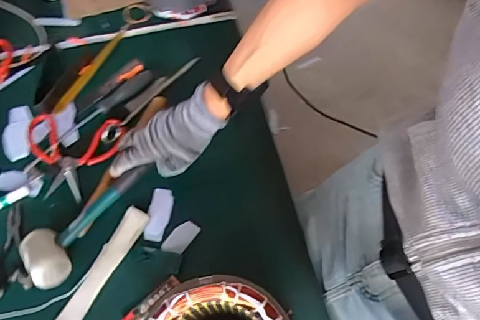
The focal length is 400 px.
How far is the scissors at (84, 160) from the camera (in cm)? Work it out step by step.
Opposite edges: (123, 123), (73, 193)
Real span parallel to the image plane: about 13.1 cm
Span in the image = sqrt((123 - 73)^2 + (193 - 123)^2) = 86 px
Depth = focal length * real span / span in the image = 400 * 13.1 / 86 = 60.9 cm
